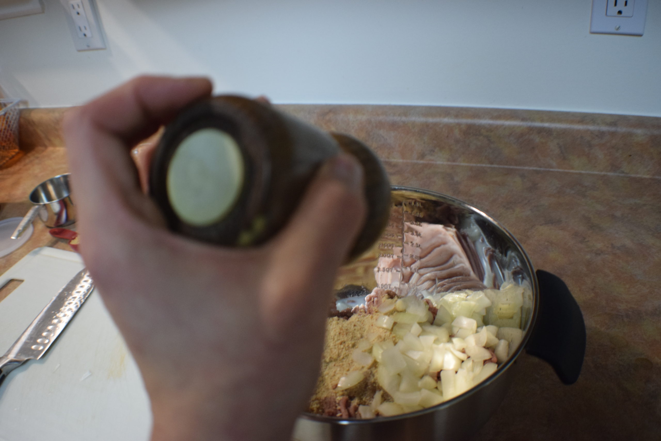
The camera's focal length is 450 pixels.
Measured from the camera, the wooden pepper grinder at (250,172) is 181 mm away.
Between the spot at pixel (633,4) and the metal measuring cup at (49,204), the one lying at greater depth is the metal measuring cup at (49,204).
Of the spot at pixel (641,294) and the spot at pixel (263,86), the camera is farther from the spot at pixel (263,86).
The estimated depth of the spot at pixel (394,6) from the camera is 518 mm.
